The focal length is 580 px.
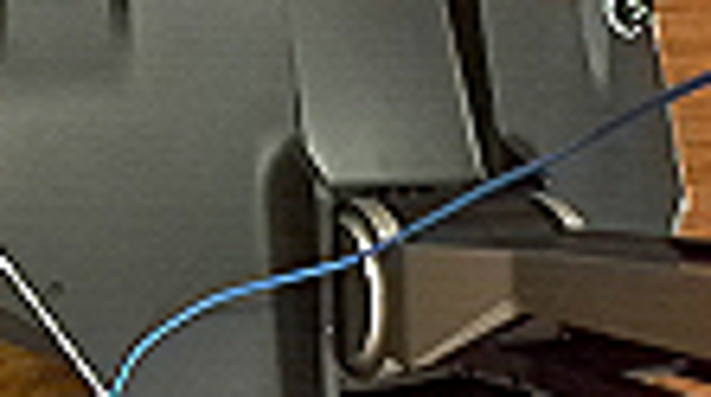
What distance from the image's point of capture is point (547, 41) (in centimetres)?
58.4

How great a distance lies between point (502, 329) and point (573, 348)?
0.112 feet

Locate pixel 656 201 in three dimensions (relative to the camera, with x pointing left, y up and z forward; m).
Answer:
(-0.310, -0.003, 0.635)

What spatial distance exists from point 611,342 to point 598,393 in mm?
37

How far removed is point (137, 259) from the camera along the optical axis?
0.383 m

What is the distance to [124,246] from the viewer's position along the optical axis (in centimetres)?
38.2

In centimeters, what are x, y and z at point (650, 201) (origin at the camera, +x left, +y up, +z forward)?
(-30.1, -0.3, 63.0)

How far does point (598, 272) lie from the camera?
254mm

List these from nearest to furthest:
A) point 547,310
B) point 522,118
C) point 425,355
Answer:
point 547,310, point 425,355, point 522,118

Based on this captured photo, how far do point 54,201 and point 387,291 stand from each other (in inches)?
8.90

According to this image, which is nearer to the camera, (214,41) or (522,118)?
(214,41)

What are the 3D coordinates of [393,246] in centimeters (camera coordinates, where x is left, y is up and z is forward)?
(-2.2, -2.9, 35.7)

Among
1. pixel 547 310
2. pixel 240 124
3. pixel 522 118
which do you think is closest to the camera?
pixel 547 310

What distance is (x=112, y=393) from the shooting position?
0.355 meters

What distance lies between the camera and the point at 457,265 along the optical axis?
1.061ft

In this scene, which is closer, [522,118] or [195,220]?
[195,220]

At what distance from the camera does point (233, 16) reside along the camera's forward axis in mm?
437

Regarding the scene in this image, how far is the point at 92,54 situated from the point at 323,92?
0.618 feet

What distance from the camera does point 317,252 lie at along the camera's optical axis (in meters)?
0.394

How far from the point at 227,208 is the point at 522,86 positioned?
1.017 ft

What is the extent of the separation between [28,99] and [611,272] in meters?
0.358

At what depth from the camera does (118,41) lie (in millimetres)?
399
